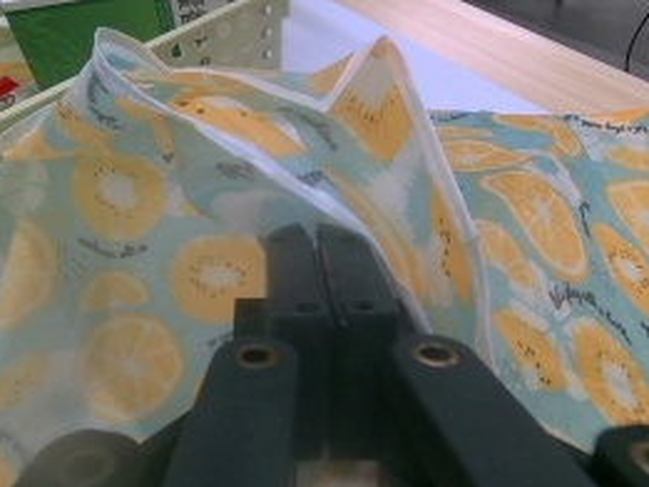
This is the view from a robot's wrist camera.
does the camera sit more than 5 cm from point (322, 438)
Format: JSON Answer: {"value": true}
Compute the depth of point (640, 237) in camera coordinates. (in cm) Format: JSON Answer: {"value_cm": 28.4}
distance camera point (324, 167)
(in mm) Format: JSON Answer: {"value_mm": 145}
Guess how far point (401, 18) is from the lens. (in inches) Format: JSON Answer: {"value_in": 17.8}
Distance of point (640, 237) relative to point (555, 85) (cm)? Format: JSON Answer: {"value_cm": 15.6}
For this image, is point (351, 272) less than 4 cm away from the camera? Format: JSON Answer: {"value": false}
